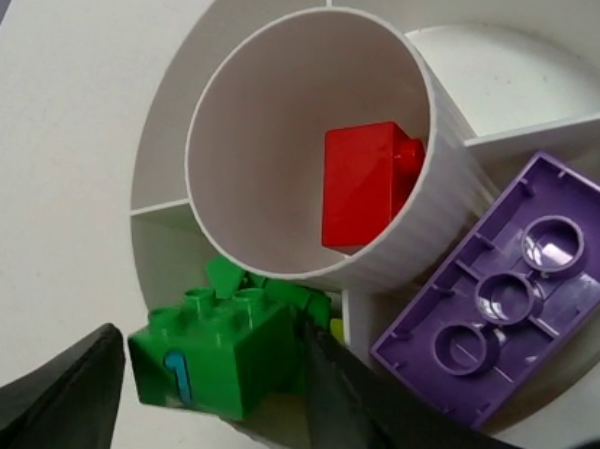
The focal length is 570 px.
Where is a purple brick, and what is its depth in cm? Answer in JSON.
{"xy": [557, 242], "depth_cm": 12.9}
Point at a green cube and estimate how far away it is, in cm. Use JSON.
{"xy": [209, 354], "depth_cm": 12.8}
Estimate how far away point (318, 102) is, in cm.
15.1
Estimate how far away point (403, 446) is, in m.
0.074
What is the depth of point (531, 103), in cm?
19.0
